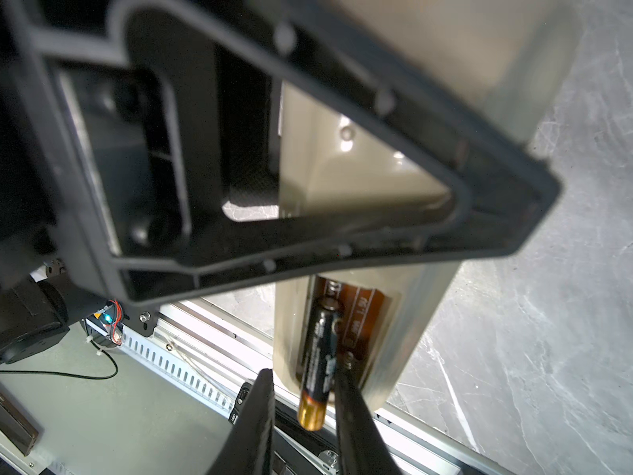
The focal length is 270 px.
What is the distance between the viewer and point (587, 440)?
26.5 centimetres

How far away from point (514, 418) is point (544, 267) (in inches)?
5.86

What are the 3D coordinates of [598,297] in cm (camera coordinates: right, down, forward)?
(24.0, 4.8, 23.6)

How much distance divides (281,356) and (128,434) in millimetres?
528

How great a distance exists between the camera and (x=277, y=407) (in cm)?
33.7

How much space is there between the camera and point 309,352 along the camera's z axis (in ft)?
0.29

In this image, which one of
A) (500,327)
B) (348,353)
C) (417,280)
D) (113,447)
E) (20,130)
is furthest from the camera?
(113,447)

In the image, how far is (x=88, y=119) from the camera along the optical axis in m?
0.04

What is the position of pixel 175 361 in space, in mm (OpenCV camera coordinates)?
(-202, 165, 377)

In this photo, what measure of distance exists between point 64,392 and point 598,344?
0.75 meters

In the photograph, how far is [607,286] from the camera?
0.762 feet

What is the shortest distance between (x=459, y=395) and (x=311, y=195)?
0.32 m

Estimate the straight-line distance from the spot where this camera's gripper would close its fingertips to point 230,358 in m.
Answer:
0.30

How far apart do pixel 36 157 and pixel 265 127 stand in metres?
0.05

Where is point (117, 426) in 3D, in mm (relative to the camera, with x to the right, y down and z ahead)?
(-333, 295, 443)

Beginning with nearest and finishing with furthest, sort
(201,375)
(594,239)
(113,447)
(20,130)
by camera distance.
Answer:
(20,130), (594,239), (201,375), (113,447)

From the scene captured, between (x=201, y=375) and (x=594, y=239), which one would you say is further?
(x=201, y=375)

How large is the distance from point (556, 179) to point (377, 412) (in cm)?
33.7

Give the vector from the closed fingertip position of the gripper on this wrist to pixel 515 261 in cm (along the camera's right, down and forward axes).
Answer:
(18.2, -2.8, 14.9)

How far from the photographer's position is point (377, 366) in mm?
87

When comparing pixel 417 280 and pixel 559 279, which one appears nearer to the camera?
pixel 417 280

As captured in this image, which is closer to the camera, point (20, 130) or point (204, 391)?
point (20, 130)

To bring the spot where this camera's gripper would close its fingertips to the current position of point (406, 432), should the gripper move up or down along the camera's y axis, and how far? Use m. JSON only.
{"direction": "down", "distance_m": 0.159}

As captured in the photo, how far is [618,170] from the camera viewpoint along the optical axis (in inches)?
8.38

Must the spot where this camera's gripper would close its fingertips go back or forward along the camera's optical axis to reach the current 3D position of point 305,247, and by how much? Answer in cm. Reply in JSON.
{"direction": "back", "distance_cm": 4.4}

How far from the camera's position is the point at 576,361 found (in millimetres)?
251

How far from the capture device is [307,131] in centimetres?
5.3
